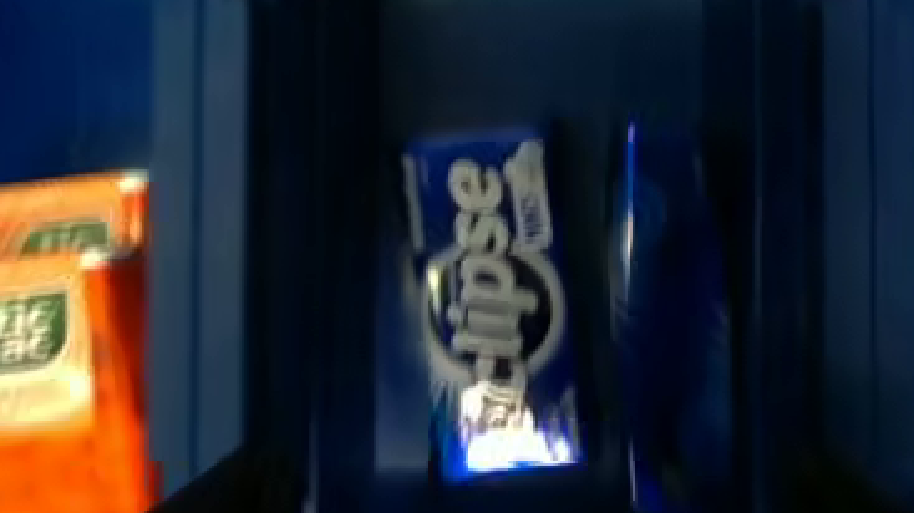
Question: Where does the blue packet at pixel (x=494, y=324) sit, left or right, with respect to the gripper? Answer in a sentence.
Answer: For alignment with the blue packet at pixel (x=494, y=324), the direction of travel is left.

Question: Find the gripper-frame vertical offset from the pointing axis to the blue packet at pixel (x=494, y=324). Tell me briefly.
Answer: Move the gripper 3.1 centimeters down.

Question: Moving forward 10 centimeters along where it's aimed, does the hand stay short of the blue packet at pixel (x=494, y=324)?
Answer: no

